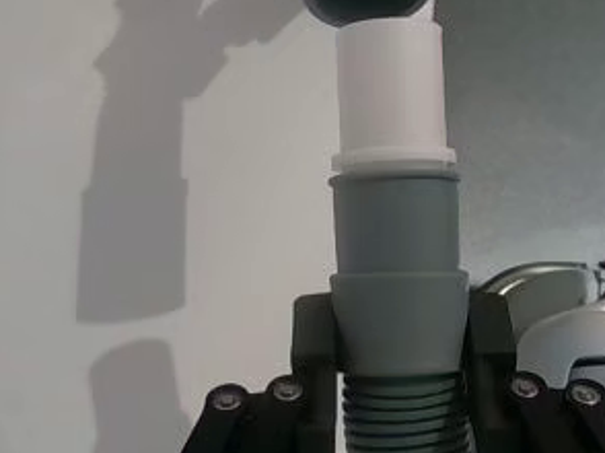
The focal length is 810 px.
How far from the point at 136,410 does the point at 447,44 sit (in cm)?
99.9

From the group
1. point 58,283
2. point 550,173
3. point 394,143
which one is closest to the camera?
point 394,143

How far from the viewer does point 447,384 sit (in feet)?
0.549

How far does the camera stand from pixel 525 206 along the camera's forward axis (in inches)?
42.52

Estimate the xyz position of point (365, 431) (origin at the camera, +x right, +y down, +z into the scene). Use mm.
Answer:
(13, 43, 169)

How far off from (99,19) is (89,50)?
0.044ft

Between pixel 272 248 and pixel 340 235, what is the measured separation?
0.108 m

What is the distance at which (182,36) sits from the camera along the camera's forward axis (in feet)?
0.984

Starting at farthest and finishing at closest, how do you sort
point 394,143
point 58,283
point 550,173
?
point 550,173, point 58,283, point 394,143

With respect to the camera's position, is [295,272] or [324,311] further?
[295,272]

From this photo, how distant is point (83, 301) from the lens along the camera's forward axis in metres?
0.254

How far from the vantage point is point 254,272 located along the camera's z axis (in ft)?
0.901

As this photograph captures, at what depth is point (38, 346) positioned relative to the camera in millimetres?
245

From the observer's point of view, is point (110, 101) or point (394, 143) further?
point (110, 101)

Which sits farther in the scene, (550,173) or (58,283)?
(550,173)

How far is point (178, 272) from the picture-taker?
0.874ft

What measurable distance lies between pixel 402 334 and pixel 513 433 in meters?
0.030

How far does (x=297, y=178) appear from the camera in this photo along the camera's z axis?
29.4cm

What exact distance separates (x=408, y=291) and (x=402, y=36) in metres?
0.054

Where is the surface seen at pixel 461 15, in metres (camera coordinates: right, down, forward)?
(0.237, -0.312, 1.184)

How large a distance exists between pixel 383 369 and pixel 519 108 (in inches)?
40.88

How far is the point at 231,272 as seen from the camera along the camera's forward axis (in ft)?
0.893

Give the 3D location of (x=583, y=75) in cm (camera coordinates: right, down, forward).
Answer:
(42.5, -22.9, 119.5)
